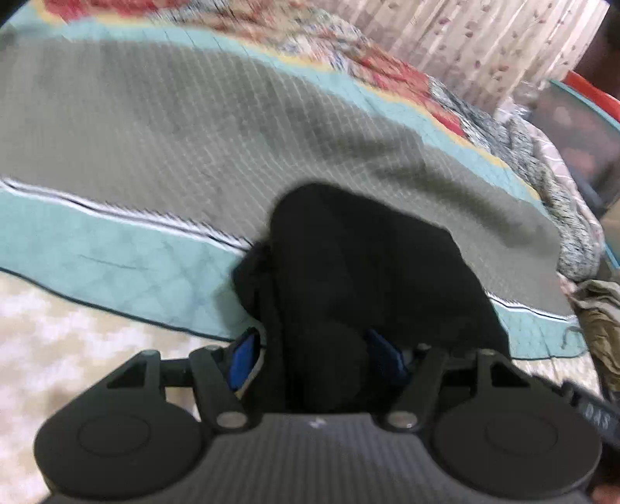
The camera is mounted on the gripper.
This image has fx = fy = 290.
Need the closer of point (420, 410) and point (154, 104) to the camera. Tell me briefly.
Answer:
The nearer one is point (420, 410).
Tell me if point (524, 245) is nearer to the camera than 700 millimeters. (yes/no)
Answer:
Yes
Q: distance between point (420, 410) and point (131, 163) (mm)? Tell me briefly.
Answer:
About 302 millimeters, straight-line.
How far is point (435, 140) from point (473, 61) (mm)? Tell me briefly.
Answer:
That's roughly 885 millimeters.
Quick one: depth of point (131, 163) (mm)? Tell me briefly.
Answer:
Looks like 230 millimeters.
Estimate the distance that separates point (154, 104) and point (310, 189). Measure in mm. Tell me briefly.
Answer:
Estimated: 255 millimeters.
